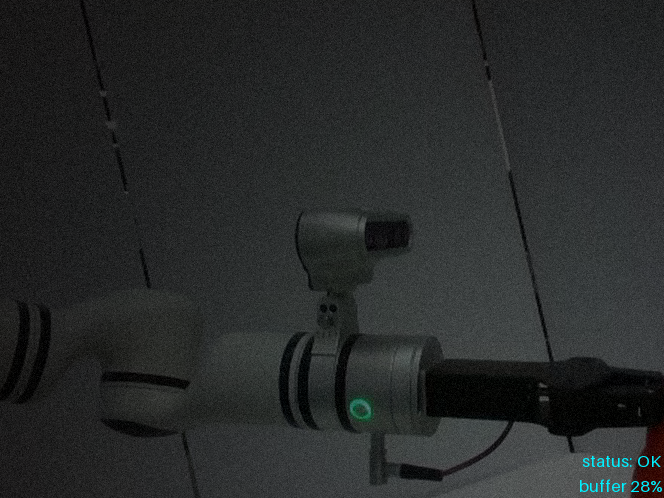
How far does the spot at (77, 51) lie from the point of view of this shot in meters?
0.914
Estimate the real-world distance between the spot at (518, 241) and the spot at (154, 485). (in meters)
0.471
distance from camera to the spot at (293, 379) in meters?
0.542
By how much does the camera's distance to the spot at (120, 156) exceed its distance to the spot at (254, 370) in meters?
0.365
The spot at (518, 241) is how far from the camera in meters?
1.022
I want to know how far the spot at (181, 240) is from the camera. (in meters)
0.929
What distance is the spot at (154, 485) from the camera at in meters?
0.909
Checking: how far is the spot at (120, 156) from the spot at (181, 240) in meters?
0.102
